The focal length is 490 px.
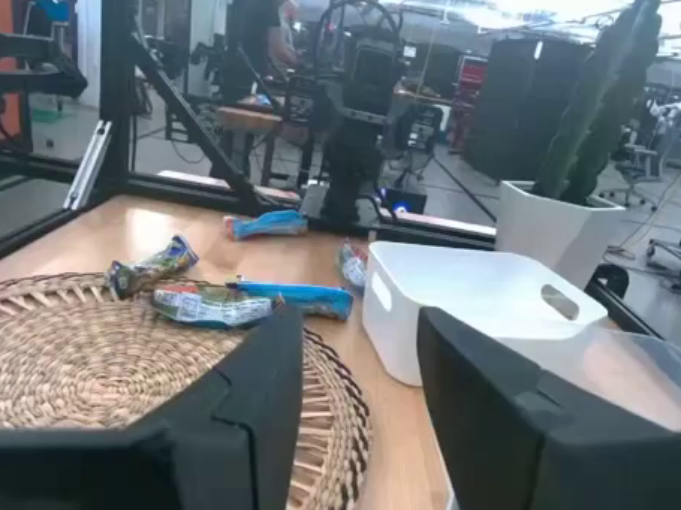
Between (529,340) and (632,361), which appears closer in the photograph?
(529,340)

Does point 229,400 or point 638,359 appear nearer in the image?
point 229,400

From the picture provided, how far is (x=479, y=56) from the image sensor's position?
4004 millimetres

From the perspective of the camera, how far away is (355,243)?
725 mm

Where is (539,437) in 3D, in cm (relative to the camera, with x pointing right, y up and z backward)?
(2.5, -2.3, -6.1)

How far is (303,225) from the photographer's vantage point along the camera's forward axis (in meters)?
0.71

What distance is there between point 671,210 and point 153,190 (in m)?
4.72

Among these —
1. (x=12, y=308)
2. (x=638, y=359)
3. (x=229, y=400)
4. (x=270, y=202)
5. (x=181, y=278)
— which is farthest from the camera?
(x=270, y=202)

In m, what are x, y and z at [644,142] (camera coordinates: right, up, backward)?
(2.611, 0.968, -4.225)

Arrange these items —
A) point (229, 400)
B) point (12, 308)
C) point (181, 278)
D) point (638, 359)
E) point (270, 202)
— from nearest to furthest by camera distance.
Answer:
point (229, 400), point (12, 308), point (181, 278), point (638, 359), point (270, 202)

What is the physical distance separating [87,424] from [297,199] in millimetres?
610

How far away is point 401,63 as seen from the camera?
22.97 inches

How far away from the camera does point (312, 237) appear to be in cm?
72.2

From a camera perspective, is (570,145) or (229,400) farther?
(570,145)

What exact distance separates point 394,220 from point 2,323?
0.57 m

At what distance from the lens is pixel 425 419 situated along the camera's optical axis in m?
0.38

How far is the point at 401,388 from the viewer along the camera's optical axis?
1.347 feet

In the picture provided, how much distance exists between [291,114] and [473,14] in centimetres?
372.6

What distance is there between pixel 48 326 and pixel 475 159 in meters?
4.18

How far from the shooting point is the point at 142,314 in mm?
424

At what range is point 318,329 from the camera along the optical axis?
0.47 metres

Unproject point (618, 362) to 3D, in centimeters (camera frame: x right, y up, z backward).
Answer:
(30.0, -11.6, -53.1)

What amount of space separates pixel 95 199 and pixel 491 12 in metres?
3.81
